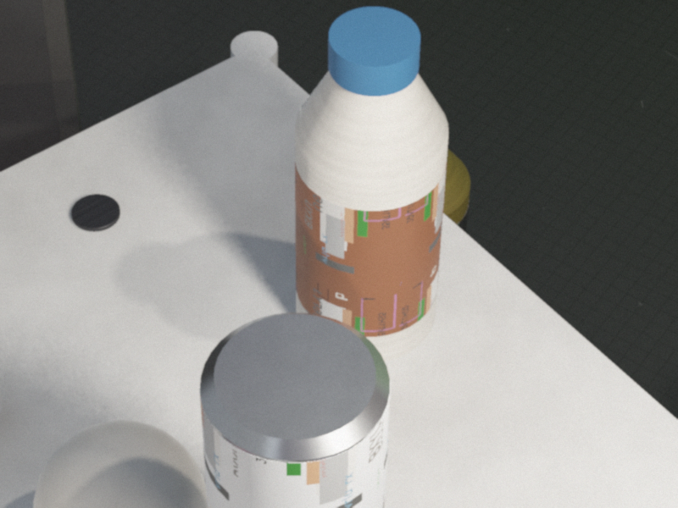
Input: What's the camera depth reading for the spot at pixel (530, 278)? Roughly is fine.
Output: about 1182 millimeters
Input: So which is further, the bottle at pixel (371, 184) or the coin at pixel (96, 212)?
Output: the coin
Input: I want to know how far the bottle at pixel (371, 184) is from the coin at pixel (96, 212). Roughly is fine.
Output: about 158 millimeters
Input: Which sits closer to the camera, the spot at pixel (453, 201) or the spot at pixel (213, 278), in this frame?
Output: the spot at pixel (213, 278)
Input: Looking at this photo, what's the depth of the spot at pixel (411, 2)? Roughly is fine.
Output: about 1360 millimeters
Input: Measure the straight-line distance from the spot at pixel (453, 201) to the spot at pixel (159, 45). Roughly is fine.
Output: about 327 millimeters
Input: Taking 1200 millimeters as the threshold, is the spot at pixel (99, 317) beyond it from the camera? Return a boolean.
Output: false
